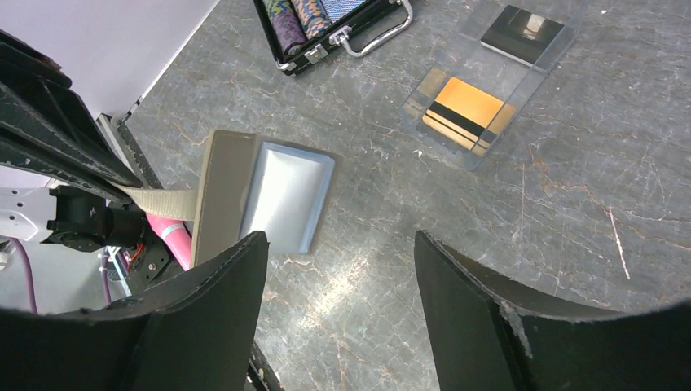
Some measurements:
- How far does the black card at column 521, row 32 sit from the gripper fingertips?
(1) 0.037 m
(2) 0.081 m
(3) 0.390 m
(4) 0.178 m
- 3
